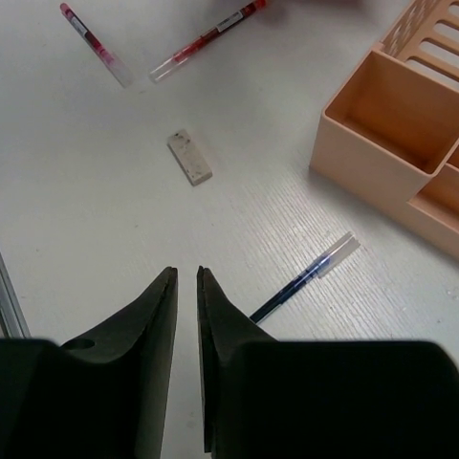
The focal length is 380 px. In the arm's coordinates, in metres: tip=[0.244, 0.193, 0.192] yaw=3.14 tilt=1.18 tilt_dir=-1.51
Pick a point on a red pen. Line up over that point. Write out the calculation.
Red pen: at (176, 61)
Where the gripper would land: (228, 314)
Offset right in the image ≈ -0.051 m
Offset up in the image ≈ 0.259 m
Image right, in the arm's axes = (cos(yaw), sin(yaw)) = (cos(3.14), sin(3.14)) = (-1.000, 0.002)
Image up, in the arm's axes = (-sin(yaw), cos(yaw)) = (-0.002, -1.000)
Move = offset right · image right + offset up · image up = -0.051 · (-1.000, 0.002) + 0.259 · (-0.002, -1.000) = (0.050, -0.259) m
Goal = tip + move = (0.244, 0.193) + (0.050, -0.259) = (0.294, -0.066) m
Length of the move = √(0.050² + (-0.259)²) = 0.264 m
Lined up to begin with (within 0.02 m)? 0.264 ≥ 0.02, so no
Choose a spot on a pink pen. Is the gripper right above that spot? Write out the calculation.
Pink pen: at (110, 59)
Where the gripper would land: (228, 314)
Offset right in the image ≈ -0.124 m
Offset up in the image ≈ 0.272 m
Image right, in the arm's axes = (cos(yaw), sin(yaw)) = (cos(3.14), sin(3.14)) = (-1.000, 0.002)
Image up, in the arm's axes = (-sin(yaw), cos(yaw)) = (-0.002, -1.000)
Move = offset right · image right + offset up · image up = -0.124 · (-1.000, 0.002) + 0.272 · (-0.002, -1.000) = (0.123, -0.272) m
Goal = tip + move = (0.244, 0.193) + (0.123, -0.272) = (0.367, -0.079) m
Length of the move = √(0.123² + (-0.272)²) = 0.299 m
Lined up (within 0.02 m)? 0.299 ≥ 0.02, so no
